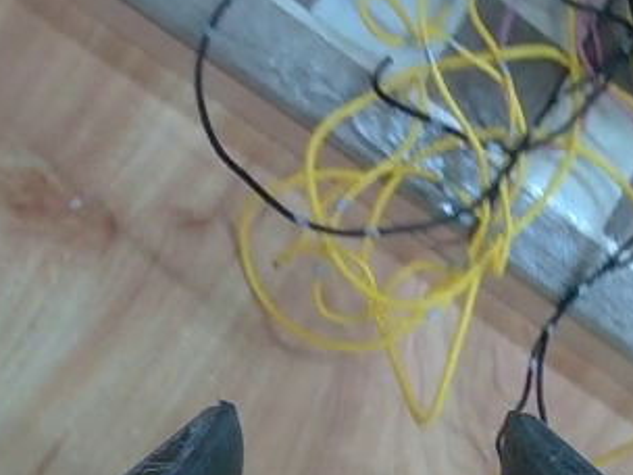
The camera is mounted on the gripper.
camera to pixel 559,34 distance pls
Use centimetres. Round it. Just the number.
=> 22
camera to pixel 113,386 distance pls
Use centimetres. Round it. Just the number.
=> 21
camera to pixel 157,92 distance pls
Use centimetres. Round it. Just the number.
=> 22
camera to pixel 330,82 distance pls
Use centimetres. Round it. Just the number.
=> 21
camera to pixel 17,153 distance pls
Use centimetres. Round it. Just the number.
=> 21
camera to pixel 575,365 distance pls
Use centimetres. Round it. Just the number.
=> 24
